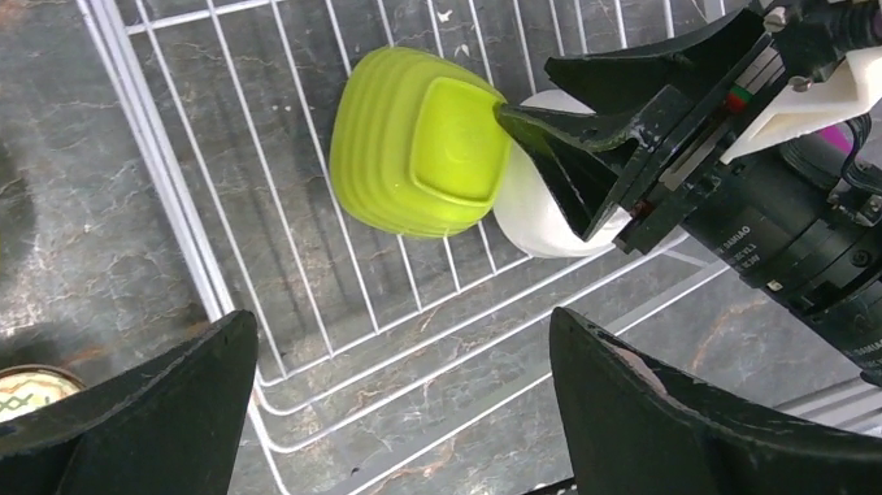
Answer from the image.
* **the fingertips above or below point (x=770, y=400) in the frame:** Above.
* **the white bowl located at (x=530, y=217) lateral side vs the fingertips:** Right.
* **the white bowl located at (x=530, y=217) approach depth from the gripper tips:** 5.8 inches.
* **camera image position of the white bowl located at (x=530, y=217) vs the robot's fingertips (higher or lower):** Higher.
